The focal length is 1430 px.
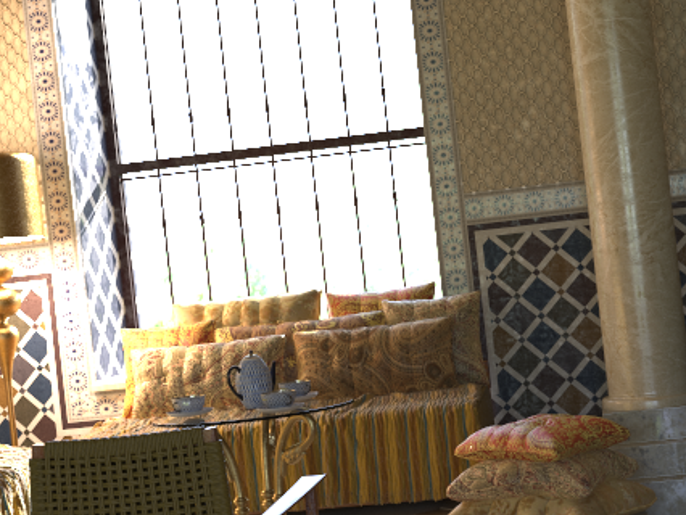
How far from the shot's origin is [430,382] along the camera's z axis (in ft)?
32.8

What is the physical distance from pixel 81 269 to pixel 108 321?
66cm

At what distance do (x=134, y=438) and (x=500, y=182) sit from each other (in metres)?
6.57

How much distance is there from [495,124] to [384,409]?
8.07 feet

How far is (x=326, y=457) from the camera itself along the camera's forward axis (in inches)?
375

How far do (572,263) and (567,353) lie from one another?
0.68m

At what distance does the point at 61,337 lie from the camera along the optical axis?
37.0 ft

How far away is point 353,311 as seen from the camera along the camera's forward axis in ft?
35.0

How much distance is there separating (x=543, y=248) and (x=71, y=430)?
395 centimetres

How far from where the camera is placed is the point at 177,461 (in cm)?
446

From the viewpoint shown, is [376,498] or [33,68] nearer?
[376,498]

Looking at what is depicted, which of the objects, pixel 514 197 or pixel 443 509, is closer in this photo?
pixel 443 509

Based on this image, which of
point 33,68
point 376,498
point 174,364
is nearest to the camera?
point 376,498

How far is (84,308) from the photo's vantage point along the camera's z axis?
1125 centimetres

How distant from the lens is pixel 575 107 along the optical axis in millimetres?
10589

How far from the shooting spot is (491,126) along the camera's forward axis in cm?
1071

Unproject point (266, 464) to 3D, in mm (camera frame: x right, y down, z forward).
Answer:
(-419, 1139, 7848)

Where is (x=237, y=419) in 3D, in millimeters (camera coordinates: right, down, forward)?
(-533, 821, 7246)

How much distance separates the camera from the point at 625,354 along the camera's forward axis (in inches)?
380

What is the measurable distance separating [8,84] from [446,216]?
11.9ft

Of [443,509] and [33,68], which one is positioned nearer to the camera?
[443,509]

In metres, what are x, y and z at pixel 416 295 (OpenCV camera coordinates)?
(0.55, 0.28, 10.64)

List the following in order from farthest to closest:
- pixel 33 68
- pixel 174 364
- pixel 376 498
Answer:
pixel 33 68 → pixel 174 364 → pixel 376 498
